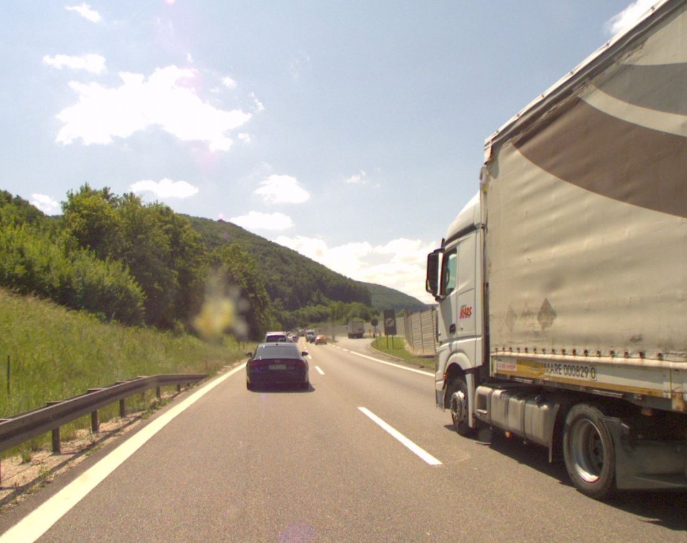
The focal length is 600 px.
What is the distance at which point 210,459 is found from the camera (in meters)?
7.32

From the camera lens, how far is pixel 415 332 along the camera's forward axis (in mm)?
45821

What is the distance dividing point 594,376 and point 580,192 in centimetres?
171

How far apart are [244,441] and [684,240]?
20.1 feet

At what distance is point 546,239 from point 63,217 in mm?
54294

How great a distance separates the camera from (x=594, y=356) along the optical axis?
5.91 meters

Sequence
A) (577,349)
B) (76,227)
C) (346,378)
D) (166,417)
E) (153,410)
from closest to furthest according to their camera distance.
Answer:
(577,349) < (166,417) < (153,410) < (346,378) < (76,227)

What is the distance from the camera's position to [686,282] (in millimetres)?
4850

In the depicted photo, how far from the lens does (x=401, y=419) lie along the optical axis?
446 inches

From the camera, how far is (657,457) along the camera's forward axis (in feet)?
16.6

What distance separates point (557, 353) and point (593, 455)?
3.45 ft

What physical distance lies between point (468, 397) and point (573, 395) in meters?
2.03

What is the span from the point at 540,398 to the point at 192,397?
411 inches

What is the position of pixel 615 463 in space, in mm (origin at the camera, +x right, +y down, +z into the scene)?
(2465, 1789, 5967)

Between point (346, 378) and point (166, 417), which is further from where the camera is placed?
point (346, 378)

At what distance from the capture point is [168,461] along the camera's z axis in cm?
713

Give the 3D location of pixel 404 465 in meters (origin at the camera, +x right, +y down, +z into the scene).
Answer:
(0.67, 2.29, 7.19)

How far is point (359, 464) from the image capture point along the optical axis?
7.27m

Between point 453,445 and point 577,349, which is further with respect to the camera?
point 453,445

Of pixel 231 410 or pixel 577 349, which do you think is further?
pixel 231 410

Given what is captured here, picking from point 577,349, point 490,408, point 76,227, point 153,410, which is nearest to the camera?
point 577,349

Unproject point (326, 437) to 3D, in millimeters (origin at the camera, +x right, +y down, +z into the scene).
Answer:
(-322, 2524, 9155)

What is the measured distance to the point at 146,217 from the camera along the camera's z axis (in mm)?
50910
